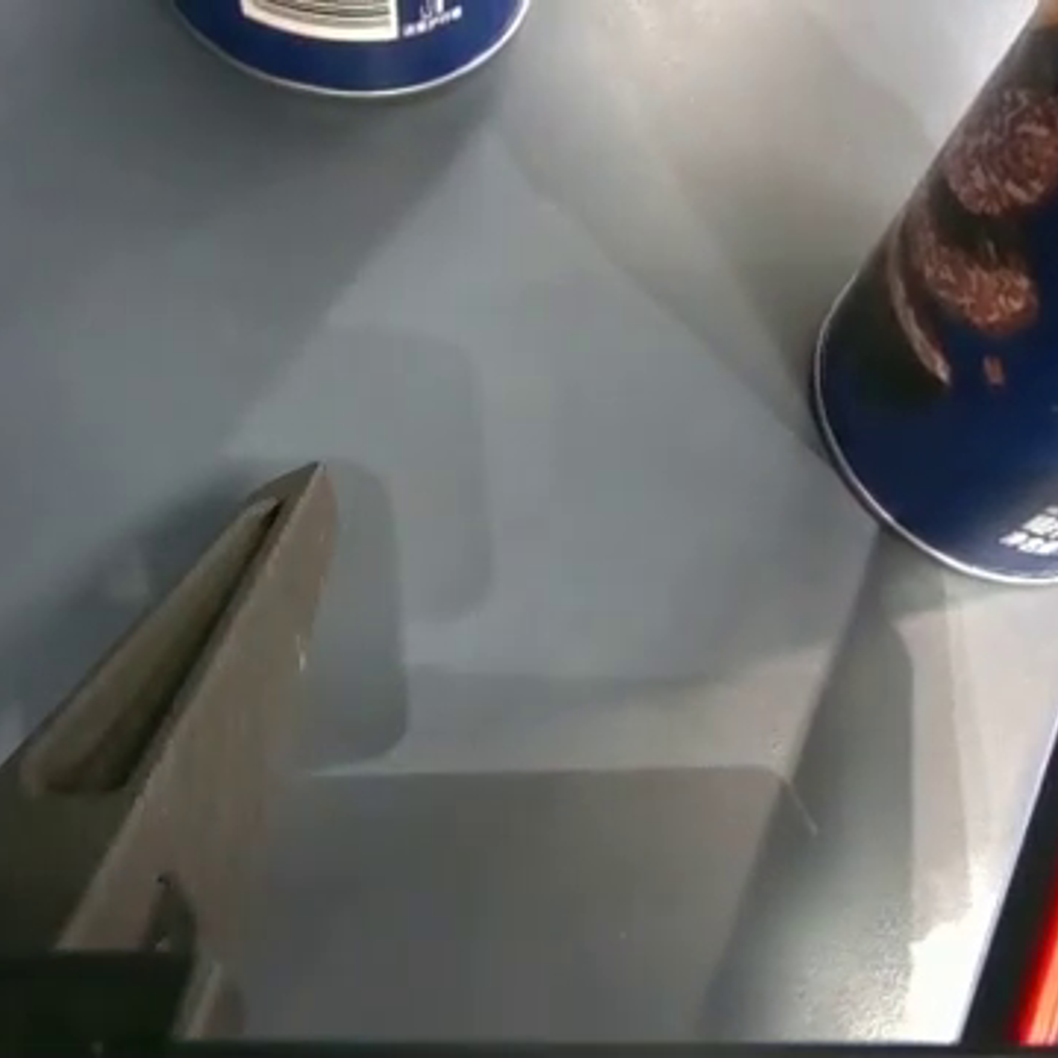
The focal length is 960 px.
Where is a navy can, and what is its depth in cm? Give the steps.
Position in the image: (371, 48)
Edge pixels: (216, 48), (498, 48)
Span in the image = 498 - 216 = 282 px
True span ≈ 4.7 cm
Depth = focal length * true span / span in the image = 960 * 4.7 / 282 = 16.0 cm
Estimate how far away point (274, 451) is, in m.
0.14
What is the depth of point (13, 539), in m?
0.13
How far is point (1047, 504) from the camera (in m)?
0.13
